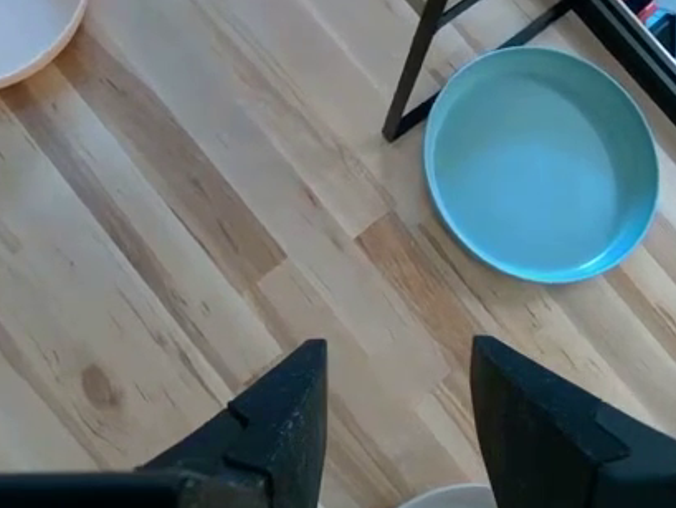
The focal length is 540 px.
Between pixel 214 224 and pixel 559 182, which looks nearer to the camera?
pixel 214 224

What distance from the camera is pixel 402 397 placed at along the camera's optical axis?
37.3cm

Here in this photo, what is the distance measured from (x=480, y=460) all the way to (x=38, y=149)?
38.0cm

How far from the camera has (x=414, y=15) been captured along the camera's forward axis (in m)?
0.436

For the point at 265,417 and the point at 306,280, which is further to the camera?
the point at 306,280

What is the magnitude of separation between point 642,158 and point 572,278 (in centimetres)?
11.9

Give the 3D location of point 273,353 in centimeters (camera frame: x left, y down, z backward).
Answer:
(4.4, 6.9, -37.1)

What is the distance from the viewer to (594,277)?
40.6 cm

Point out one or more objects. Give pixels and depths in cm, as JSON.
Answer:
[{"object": "green plate", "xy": [541, 162], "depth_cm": 41.9}]

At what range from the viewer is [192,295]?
37.4 cm

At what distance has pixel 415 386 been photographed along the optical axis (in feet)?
1.234

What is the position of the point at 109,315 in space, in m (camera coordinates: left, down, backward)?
(0.154, 0.042, -0.365)

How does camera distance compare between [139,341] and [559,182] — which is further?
[559,182]

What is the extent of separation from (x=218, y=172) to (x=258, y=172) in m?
0.028

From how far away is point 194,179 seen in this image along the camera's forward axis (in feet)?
1.282

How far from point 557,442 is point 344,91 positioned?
379mm

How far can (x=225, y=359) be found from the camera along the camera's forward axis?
0.367 metres

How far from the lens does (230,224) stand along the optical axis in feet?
1.269
